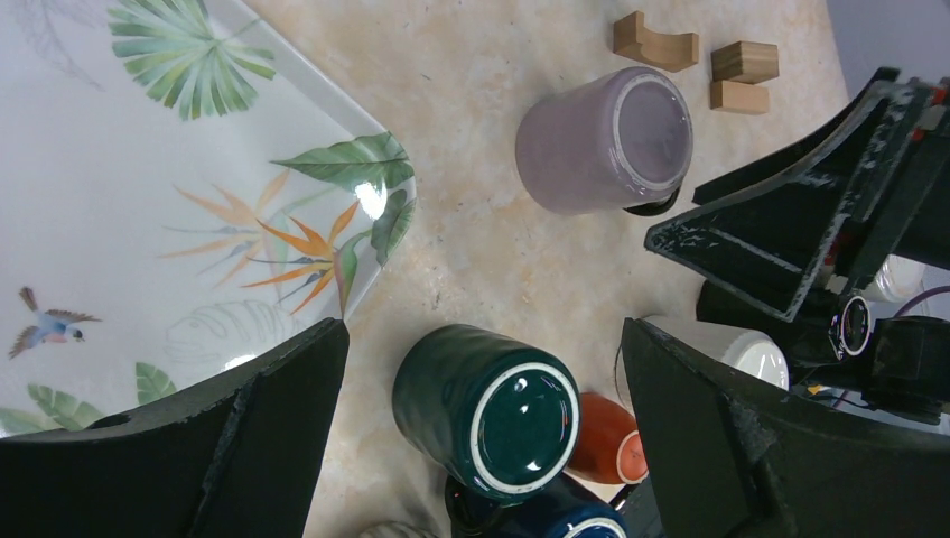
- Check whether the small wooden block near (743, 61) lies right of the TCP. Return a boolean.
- True
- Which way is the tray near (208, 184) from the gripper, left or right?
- Left.
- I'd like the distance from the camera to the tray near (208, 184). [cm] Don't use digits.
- Twenty-five centimetres.
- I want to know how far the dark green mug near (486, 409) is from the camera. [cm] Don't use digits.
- Twenty-four centimetres.
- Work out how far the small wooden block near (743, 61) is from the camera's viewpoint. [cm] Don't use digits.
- Forty-three centimetres.
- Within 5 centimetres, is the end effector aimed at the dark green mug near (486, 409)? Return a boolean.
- False
